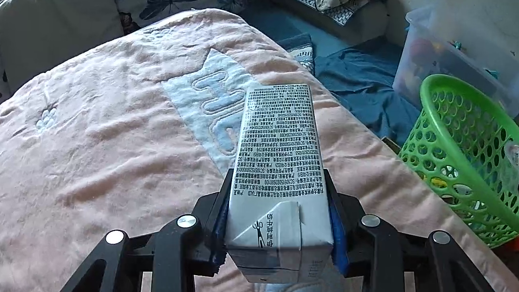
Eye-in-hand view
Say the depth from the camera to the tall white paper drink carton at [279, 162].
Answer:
The depth is 108 millimetres.
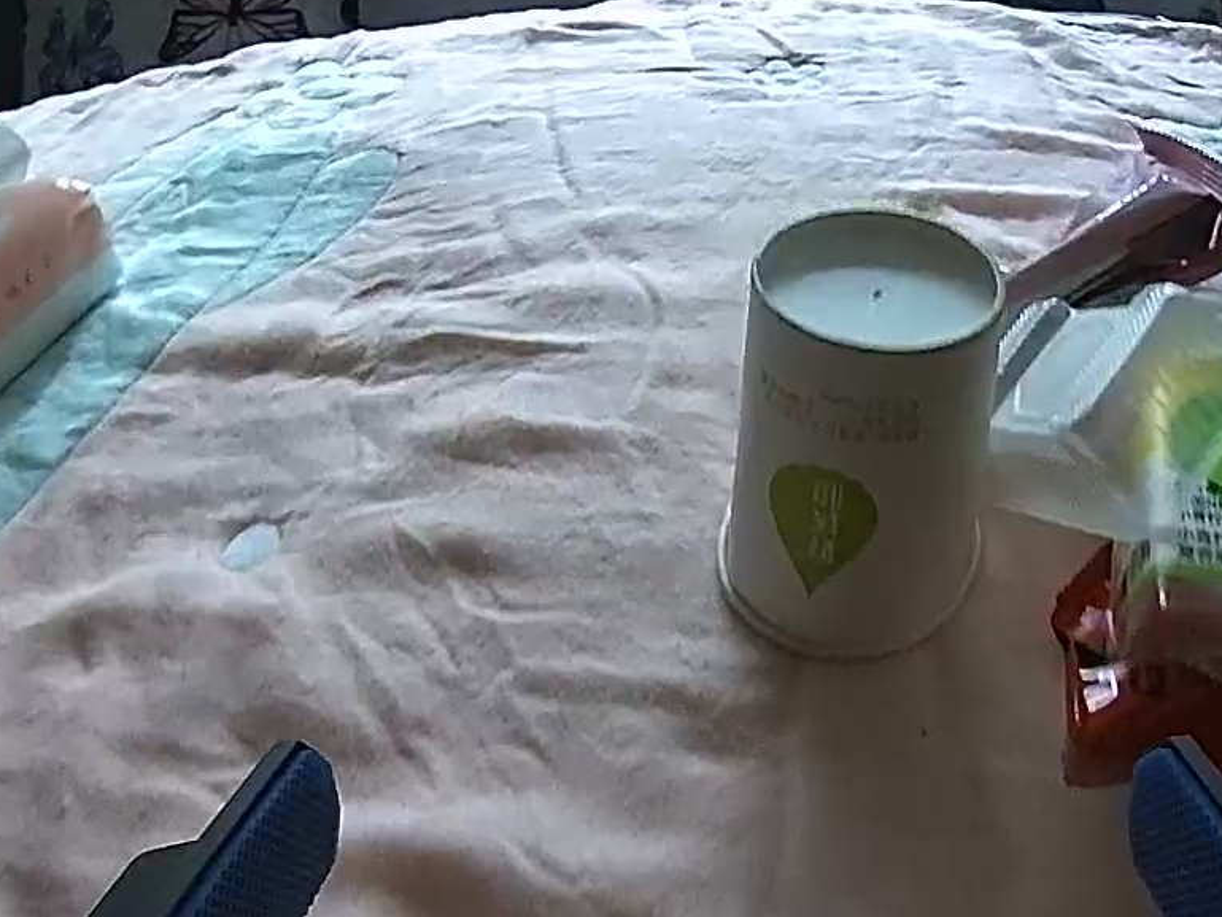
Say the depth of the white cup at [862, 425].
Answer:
The depth is 190 millimetres.
